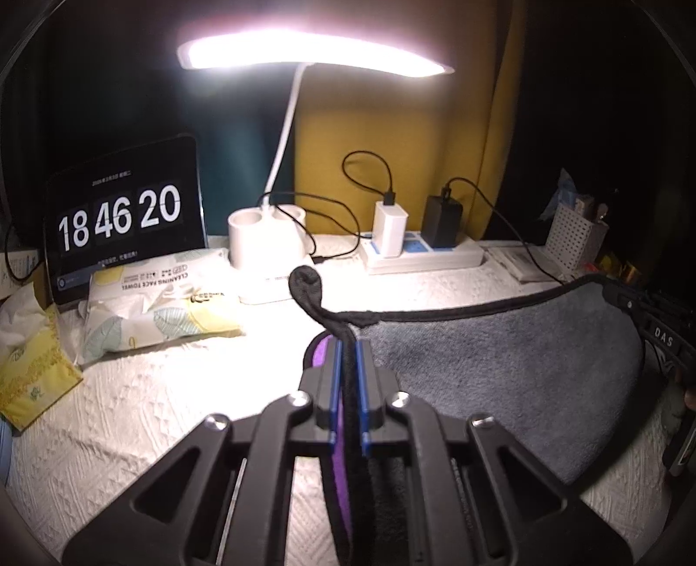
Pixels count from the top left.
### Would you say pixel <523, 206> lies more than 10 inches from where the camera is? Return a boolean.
true

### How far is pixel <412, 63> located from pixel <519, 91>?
11.0 inches

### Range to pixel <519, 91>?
9.7 inches

